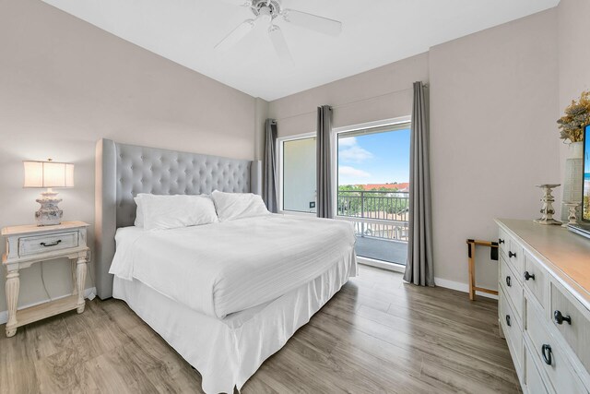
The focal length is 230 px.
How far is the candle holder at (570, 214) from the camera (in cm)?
140.5
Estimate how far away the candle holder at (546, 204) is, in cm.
162.3
